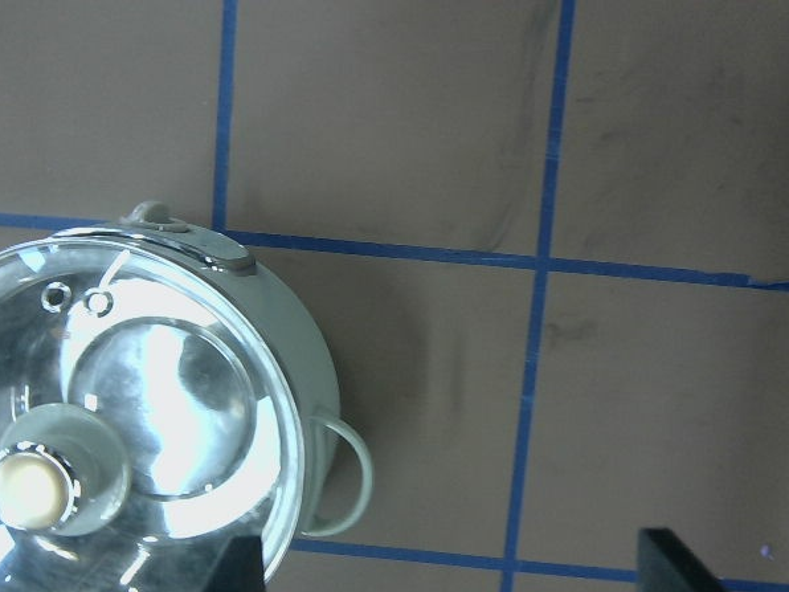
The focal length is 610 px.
From the end effector fingertips to the lid seen at (107, 337) it is 302 mm.
